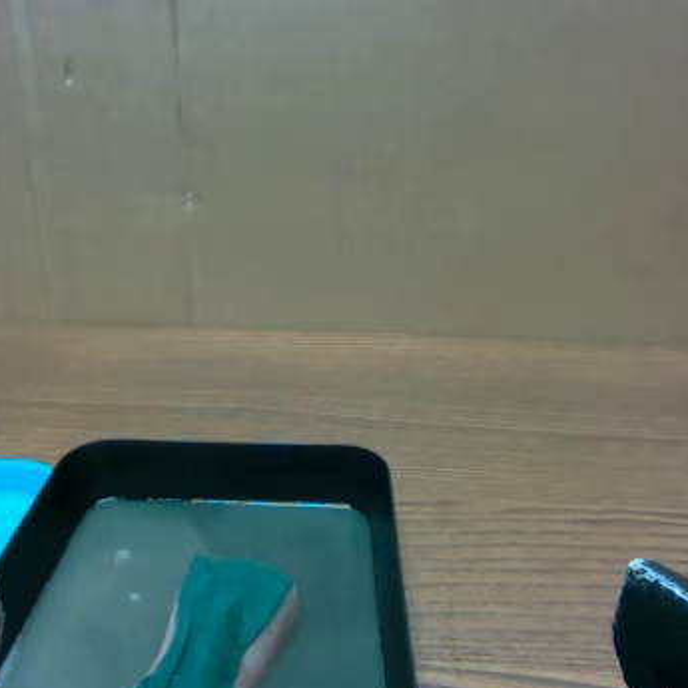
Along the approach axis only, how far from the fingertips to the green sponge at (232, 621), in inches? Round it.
Approximately 5 in.
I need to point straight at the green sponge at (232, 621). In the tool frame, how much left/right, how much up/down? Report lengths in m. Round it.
Left by 0.03 m / down by 0.15 m.
